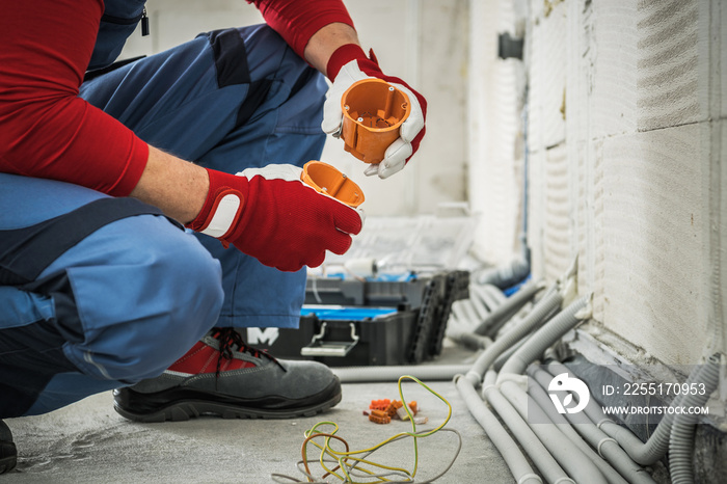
- Ignore everything else; how wide is the red and white work glove at pixel (276,216)? Answer in a sentence.
- It measures about 10.4 cm.
- How wide is the orange electrical junction box at pixel (372,117), for grasping purposes? Answer in a sentence.
- It measures about 7.1 cm.
- With the gripper opened to 20 cm, will the gray sneaker at pixel (232,384) fit between the fingers?
- Yes.
- Tell me how far into the scene the black plastic toolbox sits, measured from the camera. Tell me briefly.
- Roughly 149.2 cm from the viewpoint.
- How big is the gray sneaker at pixel (232,384) along its longest side? Tell me briefly.
- Approximately 27.5 cm.
